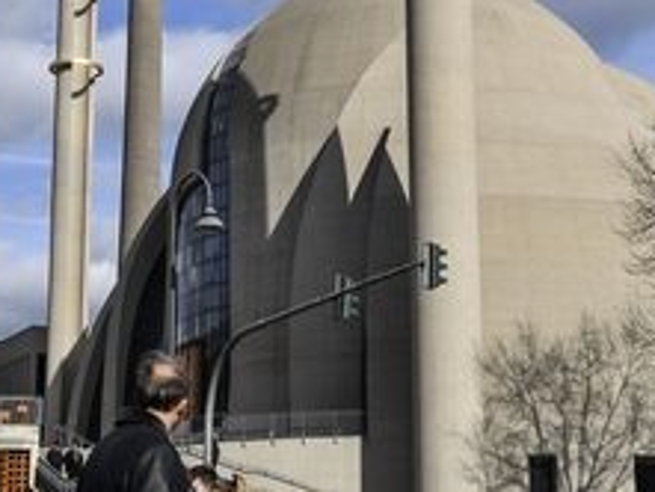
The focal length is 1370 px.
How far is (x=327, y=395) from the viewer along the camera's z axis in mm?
53408

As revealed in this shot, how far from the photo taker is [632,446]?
48.0 metres

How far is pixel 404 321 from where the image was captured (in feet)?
166

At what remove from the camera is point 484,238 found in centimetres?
5135

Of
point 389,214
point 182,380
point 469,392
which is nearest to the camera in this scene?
point 182,380

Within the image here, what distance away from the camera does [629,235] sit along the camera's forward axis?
132 feet

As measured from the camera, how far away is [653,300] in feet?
165

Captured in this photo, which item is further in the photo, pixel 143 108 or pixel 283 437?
pixel 143 108

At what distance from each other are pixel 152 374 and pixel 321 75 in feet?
193

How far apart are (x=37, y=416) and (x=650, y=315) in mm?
22416

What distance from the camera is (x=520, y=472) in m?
45.8

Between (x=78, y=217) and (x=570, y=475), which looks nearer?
(x=570, y=475)

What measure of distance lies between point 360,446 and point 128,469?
146 ft

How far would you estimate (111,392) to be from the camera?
7137 cm

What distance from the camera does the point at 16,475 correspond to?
39.9 metres

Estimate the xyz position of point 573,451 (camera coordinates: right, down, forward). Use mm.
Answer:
(8420, 7089, 47165)

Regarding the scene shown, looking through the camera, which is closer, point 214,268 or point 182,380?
point 182,380

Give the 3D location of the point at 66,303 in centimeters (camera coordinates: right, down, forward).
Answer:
(-1478, 327, 7663)

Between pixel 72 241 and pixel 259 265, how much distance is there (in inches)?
789

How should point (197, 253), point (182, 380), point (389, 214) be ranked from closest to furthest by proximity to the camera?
point (182, 380), point (389, 214), point (197, 253)

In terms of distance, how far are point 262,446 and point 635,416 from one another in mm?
13149

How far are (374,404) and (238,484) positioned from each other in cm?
4172

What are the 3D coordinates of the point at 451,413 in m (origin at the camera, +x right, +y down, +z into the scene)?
(4.09, 5.54, 45.21)
